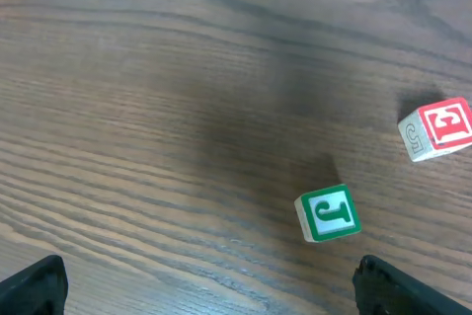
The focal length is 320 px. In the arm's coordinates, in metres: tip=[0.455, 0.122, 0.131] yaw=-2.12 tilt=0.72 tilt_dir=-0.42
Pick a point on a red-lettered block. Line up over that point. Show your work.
Red-lettered block: pixel (438, 129)
Spot straight below the gripper: (228, 258)
Error right in the image ≈ 0.133 m
Error up in the image ≈ 0.079 m
Image right, in the arm's axes = (cos(yaw), sin(yaw)) = (cos(-2.12), sin(-2.12)) = (-0.522, -0.853)
Image up, in the arm's axes = (-sin(yaw), cos(yaw)) = (0.853, -0.522)
Move = error right · image right + error up · image up = 0.133 · (-0.522, -0.853) + 0.079 · (0.853, -0.522) = (-0.002, -0.155) m
Goal = tip + move = (0.455, 0.122) + (-0.002, -0.155) = (0.453, -0.033) m
Distance to move = √((-0.002)² + (-0.155)²) = 0.155 m
Lined up before moving (within 0.02 m)? 0.155 ≥ 0.02, so no
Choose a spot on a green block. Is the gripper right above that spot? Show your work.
Green block: pixel (325, 205)
Spot straight below the gripper: (228, 258)
Error right in the image ≈ 0.061 m
Error up in the image ≈ 0.033 m
Image right, in the arm's axes = (cos(yaw), sin(yaw)) = (cos(-2.12), sin(-2.12)) = (-0.522, -0.853)
Image up, in the arm's axes = (-sin(yaw), cos(yaw)) = (0.853, -0.522)
Move = error right · image right + error up · image up = 0.061 · (-0.522, -0.853) + 0.033 · (0.853, -0.522) = (-0.004, -0.069) m
Goal = tip + move = (0.455, 0.122) + (-0.004, -0.069) = (0.451, 0.053) m
Distance to move = √((-0.004)² + (-0.069)²) = 0.069 m
Lined up (within 0.02 m)? 0.069 ≥ 0.02, so no
